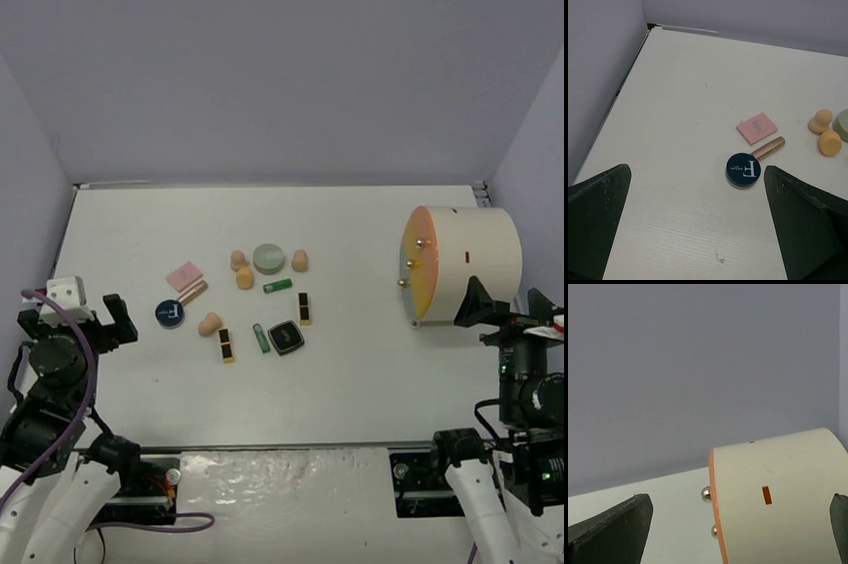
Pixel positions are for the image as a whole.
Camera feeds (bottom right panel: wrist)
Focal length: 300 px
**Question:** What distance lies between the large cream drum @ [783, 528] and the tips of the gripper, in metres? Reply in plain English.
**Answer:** Straight-line range from the fingertips to the large cream drum @ [783, 528]: 0.181 m.

